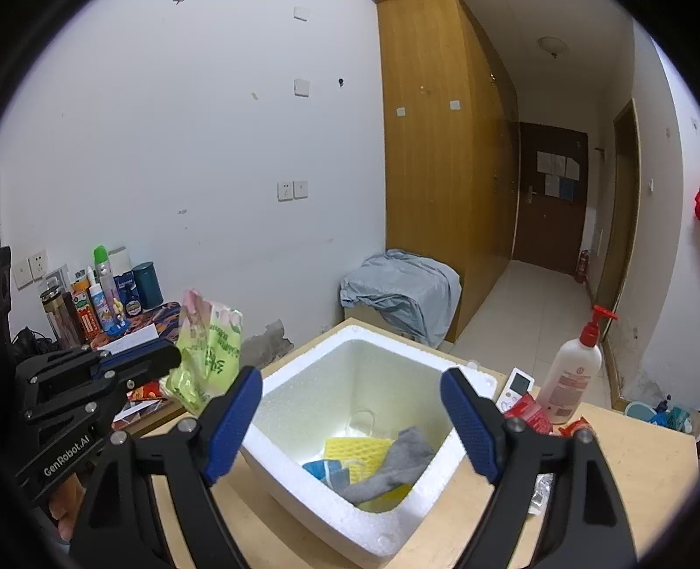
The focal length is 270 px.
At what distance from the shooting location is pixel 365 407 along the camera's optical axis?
320mm

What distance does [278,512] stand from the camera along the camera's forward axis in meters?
0.232

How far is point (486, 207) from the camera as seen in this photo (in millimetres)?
1644

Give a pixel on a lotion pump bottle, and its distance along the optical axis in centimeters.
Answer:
[570,371], 26.6 centimeters

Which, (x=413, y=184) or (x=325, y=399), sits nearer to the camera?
(x=325, y=399)

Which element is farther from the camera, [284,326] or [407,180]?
[407,180]

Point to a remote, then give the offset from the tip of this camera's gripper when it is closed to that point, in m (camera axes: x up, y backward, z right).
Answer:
(519, 388), offset (-0.113, -0.236, 0.280)

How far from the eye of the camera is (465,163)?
126.9cm

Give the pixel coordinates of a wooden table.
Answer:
[634,476]

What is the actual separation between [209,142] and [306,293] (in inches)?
34.79

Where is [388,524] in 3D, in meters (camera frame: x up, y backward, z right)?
(-0.126, -0.109, 0.021)

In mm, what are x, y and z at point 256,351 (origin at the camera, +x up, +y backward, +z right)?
(-259, -1238, -461)

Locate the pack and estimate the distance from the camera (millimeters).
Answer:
[210,350], 130 millimeters

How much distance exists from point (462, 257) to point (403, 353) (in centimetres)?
143.7

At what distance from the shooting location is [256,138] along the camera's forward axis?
3.047 feet

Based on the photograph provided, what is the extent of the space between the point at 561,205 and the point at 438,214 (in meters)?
2.705

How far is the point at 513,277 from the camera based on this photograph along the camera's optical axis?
110.76 inches

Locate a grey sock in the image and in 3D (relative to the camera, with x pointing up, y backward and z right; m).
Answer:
(393, 466), at (-0.156, -0.212, 0.040)

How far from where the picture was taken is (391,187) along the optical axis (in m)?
1.650

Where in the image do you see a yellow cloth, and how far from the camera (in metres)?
(355, 451), 0.263 metres

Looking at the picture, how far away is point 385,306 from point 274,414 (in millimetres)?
1160

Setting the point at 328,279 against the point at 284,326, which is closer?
the point at 284,326

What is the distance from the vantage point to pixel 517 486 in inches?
1.89
